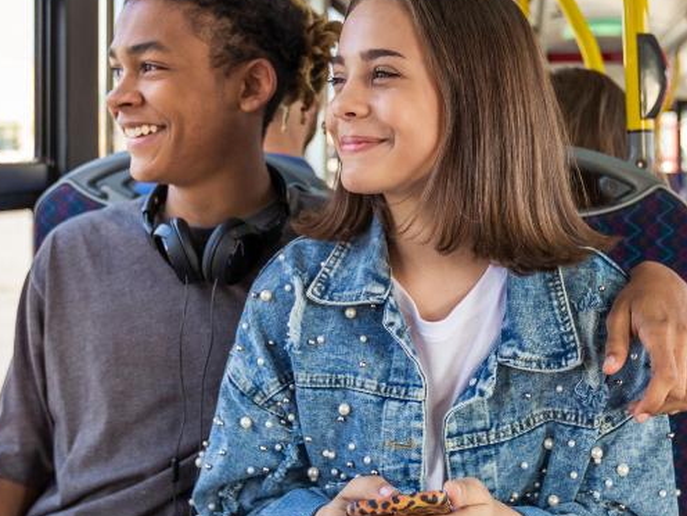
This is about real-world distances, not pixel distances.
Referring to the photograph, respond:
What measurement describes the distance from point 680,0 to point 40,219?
16.4 feet

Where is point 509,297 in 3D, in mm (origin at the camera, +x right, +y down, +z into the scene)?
(208, 49, 1150)

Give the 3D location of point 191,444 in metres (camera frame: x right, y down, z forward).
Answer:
(-0.23, 0.28, 1.40)

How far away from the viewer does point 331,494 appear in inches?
46.9

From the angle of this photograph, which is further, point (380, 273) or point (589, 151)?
point (589, 151)

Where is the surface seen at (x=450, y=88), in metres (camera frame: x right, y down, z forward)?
(0.14, -0.22, 1.16)

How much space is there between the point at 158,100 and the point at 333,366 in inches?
21.9

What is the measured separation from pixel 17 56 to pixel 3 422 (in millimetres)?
1202

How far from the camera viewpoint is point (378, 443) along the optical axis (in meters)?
1.15

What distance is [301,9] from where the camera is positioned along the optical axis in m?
1.69

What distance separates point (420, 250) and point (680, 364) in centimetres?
39

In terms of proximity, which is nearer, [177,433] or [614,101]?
[177,433]

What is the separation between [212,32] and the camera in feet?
4.94

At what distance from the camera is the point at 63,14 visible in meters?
2.34

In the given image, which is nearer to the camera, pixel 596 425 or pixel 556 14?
pixel 596 425

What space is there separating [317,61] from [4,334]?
51.7 inches

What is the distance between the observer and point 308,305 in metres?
1.21

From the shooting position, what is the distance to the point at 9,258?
2.34 m

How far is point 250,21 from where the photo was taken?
1.56m

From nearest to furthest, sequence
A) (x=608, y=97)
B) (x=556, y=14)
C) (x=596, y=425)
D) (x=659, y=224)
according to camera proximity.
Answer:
(x=596, y=425) < (x=659, y=224) < (x=608, y=97) < (x=556, y=14)

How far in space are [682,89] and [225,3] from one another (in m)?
9.70

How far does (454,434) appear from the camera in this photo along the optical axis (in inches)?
44.0

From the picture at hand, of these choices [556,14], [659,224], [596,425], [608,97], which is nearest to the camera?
[596,425]
